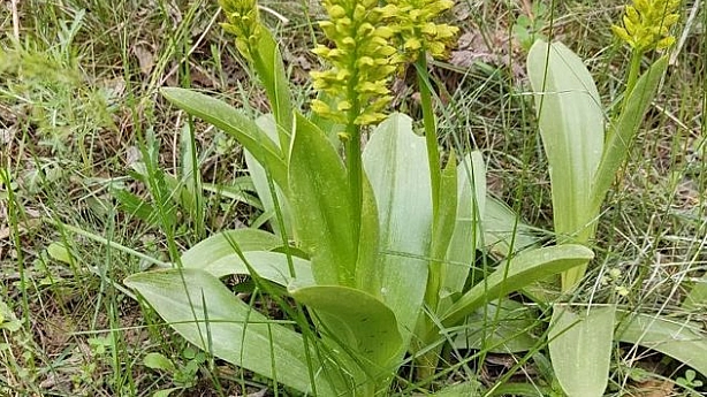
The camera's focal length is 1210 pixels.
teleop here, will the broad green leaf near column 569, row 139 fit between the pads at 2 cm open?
No.

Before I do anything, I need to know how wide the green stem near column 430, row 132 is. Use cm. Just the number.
0.6

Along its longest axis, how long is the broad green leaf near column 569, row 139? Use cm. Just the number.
12.5

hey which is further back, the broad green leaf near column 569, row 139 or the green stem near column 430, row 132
broad green leaf

